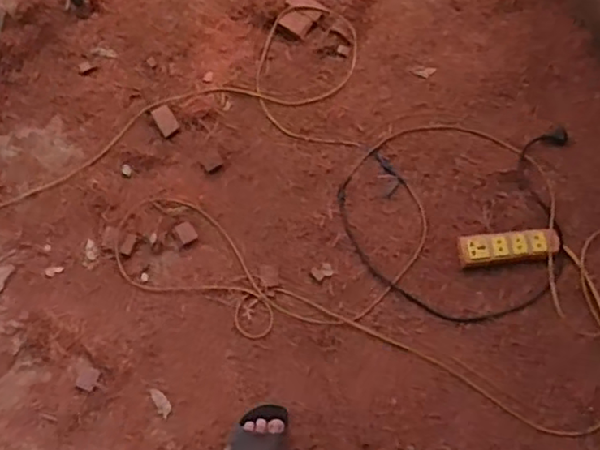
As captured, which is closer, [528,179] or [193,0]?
[528,179]

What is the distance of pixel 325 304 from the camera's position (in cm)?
127.2

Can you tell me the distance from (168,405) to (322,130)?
2.154 ft

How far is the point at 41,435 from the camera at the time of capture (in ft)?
3.938

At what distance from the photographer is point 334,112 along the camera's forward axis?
1.402 metres

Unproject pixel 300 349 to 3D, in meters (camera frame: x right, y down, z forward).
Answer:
(0.002, 0.246, 1.256)

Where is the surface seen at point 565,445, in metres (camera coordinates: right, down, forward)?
(0.490, 0.407, 1.177)

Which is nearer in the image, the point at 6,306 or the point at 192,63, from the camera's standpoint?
the point at 6,306

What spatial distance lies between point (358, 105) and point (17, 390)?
0.917 m

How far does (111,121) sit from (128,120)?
0.131ft

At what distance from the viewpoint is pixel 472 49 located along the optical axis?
4.782 ft

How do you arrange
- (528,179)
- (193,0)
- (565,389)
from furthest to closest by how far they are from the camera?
(193,0) > (528,179) > (565,389)

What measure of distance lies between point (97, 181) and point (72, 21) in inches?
16.44

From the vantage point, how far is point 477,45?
1461 millimetres

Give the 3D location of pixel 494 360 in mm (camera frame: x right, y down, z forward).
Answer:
(373, 261, 1225)

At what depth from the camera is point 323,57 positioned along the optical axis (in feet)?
4.748

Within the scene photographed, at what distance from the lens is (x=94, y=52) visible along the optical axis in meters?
1.470

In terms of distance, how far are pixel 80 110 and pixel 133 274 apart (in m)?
0.407

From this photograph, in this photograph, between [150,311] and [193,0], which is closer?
[150,311]

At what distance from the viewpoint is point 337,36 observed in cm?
146.5

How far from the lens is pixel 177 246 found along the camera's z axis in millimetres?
1331

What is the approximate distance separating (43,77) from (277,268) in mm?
706

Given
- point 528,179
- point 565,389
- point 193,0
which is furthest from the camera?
point 193,0
